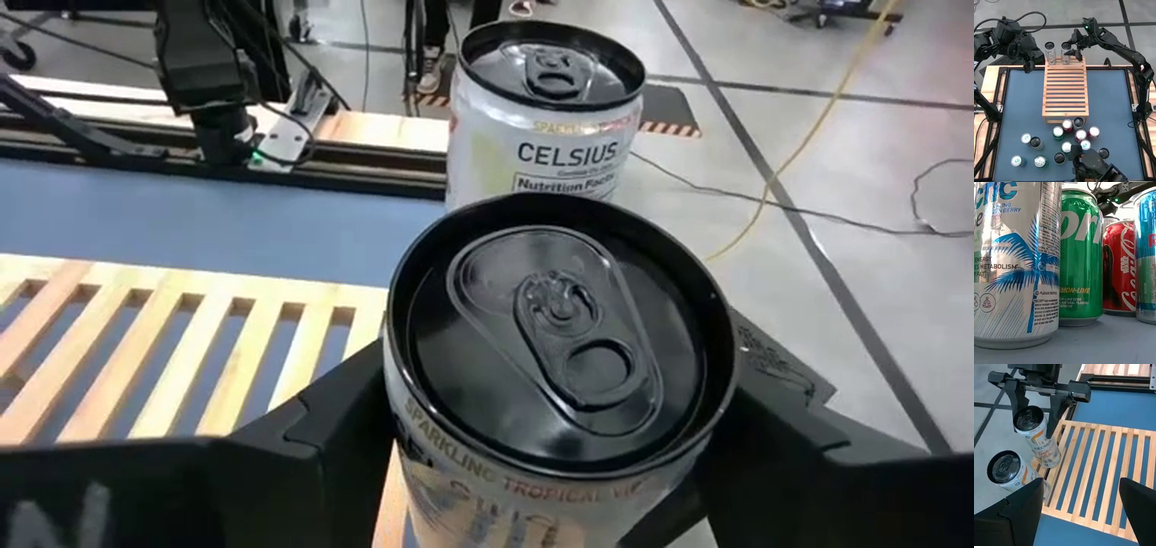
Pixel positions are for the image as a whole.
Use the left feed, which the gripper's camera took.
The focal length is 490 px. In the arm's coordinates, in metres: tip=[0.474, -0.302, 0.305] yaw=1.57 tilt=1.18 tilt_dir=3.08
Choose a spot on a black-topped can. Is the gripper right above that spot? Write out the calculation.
Black-topped can: pixel (556, 343)
Where the gripper would land: (539, 359)
Error right in the picture: about -0.003 m
Error up in the picture: about -0.014 m, after correcting for the viewing angle (in raw pixels, the point is above the landing spot)
Picture right, in the arm's axes = (cos(yaw), sin(yaw)) = (cos(1.57), sin(1.57)) = (0.001, 1.000)
Picture up, in the arm's axes = (-sin(yaw), cos(yaw)) = (-1.000, 0.001)
Move = error right * picture right + error up * picture up = -0.003 * (0.001, 1.000) + (-0.014) * (-1.000, 0.001) = (0.014, -0.003) m
Goal = tip + move = (0.474, -0.302) + (0.014, -0.003) = (0.488, -0.305) m
Length of the move = sqrt(0.014^2 + (-0.003)^2) = 0.014 m
Lined up (within 0.02 m)? 0.014 < 0.02, so yes
